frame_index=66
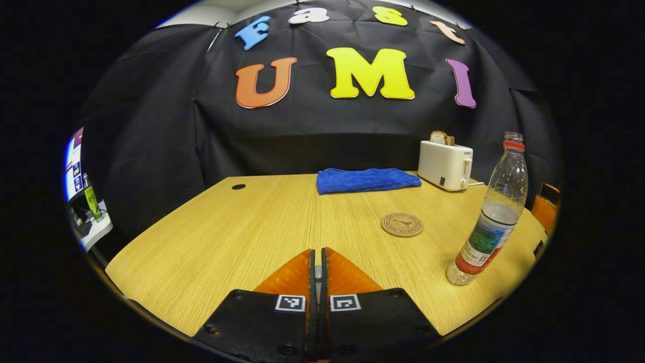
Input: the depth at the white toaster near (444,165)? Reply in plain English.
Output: The estimated depth of the white toaster near (444,165) from the camera is 0.410 meters.
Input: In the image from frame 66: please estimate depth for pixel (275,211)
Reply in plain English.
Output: The distance between the lens and pixel (275,211) is 0.366 meters.
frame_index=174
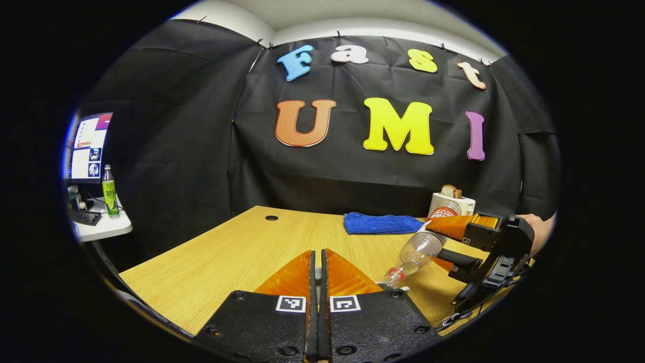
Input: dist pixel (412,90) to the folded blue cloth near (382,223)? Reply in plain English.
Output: The distance separating pixel (412,90) and the folded blue cloth near (382,223) is roughly 0.763 meters.
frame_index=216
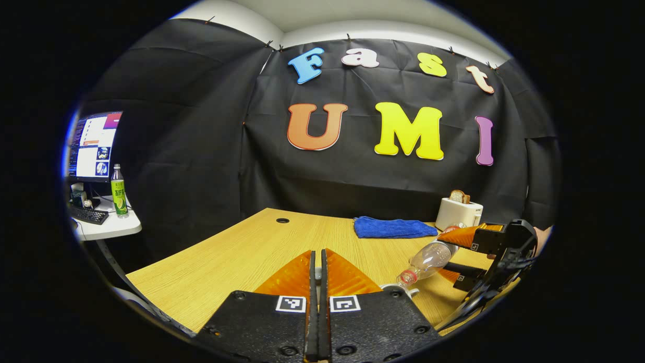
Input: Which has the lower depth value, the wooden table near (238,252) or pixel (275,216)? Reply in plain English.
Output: Between the wooden table near (238,252) and pixel (275,216), the one that comes first in depth is the wooden table near (238,252).
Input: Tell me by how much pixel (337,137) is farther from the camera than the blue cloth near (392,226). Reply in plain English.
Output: Along the optical axis, pixel (337,137) is offset behind the blue cloth near (392,226) by 0.183 meters.
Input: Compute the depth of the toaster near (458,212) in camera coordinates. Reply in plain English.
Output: In camera coordinates, the toaster near (458,212) has a depth of 0.465 meters.
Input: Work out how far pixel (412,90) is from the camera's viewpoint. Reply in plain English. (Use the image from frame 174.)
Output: The camera sees pixel (412,90) at a depth of 0.641 meters.
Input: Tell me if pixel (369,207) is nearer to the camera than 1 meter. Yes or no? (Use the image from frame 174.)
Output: yes
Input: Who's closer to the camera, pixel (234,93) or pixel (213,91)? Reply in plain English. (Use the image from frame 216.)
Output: The nearer to the camera, of pixel (234,93) and pixel (213,91), is pixel (213,91).
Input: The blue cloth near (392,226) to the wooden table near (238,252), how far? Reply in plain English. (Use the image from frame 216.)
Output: The distance from the blue cloth near (392,226) to the wooden table near (238,252) is 0.531 meters.
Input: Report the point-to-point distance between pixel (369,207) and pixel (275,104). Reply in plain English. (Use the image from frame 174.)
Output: Going straight from pixel (369,207) to pixel (275,104) covers 0.785 meters.
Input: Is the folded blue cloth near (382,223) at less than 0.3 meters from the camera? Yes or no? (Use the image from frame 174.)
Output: no
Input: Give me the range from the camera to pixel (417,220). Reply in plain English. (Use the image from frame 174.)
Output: The camera is separated from pixel (417,220) by 0.592 meters.
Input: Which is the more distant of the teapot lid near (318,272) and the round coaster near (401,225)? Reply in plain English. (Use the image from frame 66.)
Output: Comparing the teapot lid near (318,272) with the round coaster near (401,225), the object at greater depth is the round coaster.
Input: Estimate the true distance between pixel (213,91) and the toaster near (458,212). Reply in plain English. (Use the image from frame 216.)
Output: The real-world distance between pixel (213,91) and the toaster near (458,212) is approximately 1.268 meters.
